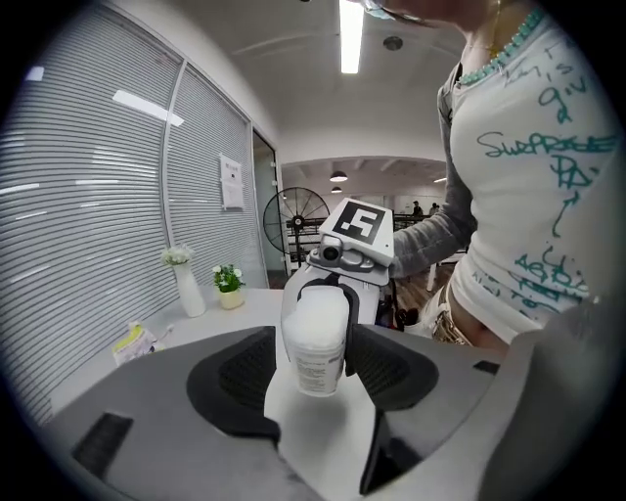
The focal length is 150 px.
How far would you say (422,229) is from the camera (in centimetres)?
25.5

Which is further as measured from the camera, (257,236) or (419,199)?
(419,199)

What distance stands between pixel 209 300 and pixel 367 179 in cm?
412.0

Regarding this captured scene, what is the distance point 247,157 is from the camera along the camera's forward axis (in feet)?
4.887

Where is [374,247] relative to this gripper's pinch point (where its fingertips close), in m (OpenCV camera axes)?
(0.056, -0.057, 0.042)

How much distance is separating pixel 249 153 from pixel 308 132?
4.804ft

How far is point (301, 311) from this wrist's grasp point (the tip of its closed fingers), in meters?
0.019

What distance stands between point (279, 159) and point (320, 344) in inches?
119.54

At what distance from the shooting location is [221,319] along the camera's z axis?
50.2 centimetres

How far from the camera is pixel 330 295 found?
0.129 meters

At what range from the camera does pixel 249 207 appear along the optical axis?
1.590 m

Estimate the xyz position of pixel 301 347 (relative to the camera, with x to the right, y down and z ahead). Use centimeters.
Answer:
(-0.9, 6.9, 9.3)

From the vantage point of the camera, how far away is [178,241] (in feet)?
2.345

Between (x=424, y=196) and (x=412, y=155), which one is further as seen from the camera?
(x=424, y=196)

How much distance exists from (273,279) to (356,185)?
10.272ft

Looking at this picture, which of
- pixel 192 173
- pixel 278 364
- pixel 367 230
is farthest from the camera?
pixel 192 173

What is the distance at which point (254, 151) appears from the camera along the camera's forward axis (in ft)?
6.765

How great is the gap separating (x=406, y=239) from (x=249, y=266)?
5.297ft

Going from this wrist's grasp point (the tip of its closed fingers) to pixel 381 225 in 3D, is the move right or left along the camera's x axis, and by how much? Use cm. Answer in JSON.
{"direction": "right", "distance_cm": 7.0}

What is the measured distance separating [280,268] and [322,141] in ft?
8.372

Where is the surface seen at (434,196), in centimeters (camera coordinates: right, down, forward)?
(340.8, -154.1, 335.6)

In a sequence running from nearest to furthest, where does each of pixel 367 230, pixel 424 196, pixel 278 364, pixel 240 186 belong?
pixel 367 230, pixel 278 364, pixel 240 186, pixel 424 196

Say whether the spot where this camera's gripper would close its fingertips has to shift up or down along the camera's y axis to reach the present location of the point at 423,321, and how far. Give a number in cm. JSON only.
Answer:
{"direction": "down", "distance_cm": 6.0}

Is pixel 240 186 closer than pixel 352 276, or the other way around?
pixel 352 276

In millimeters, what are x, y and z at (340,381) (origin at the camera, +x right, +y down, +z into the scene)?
(59, 295, 264)

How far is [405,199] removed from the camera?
3520 millimetres

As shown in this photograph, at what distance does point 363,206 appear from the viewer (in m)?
0.178
